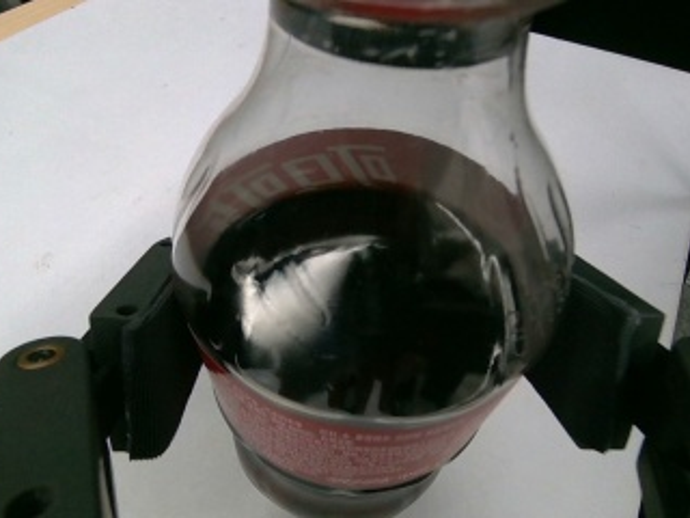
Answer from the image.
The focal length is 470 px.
Q1. What is the true 3D distance from the cola bottle at pixel column 371, row 292 to pixel column 195, row 480? Reply in plain English.
A1. In the real scene, the cola bottle at pixel column 371, row 292 and pixel column 195, row 480 are separated by 5.7 inches, point to point.

Q2. I'd like to know the distance between pixel column 555, row 380 and pixel column 102, row 285. Reply in plain English.
A2. The 3D distance between pixel column 555, row 380 and pixel column 102, row 285 comes to 8.0 inches.

Q3. Does pixel column 195, row 480 or the cola bottle at pixel column 371, row 292 sit farther from the camera? Reply in plain English.
A3. Between pixel column 195, row 480 and the cola bottle at pixel column 371, row 292, the more distant from the lens is pixel column 195, row 480.

Q4. For the log: distance between pixel column 645, row 83 and pixel column 346, row 426? Reply in plain English.
A4. The straight-line distance between pixel column 645, row 83 and pixel column 346, row 426 is 15.4 inches.

Q5. What distance is pixel column 473, row 169 from the camera at? Reply in plain English.
A5. The camera depth at pixel column 473, row 169 is 2.5 inches.

Q6. please estimate depth for pixel column 139, row 83
Reply in plain English.
A6. Along the camera's viewing axis, pixel column 139, row 83 is 12.9 inches out.

Q7. Quick one: depth of pixel column 645, row 83? Reply in plain English.
A7. Along the camera's viewing axis, pixel column 645, row 83 is 13.9 inches out.

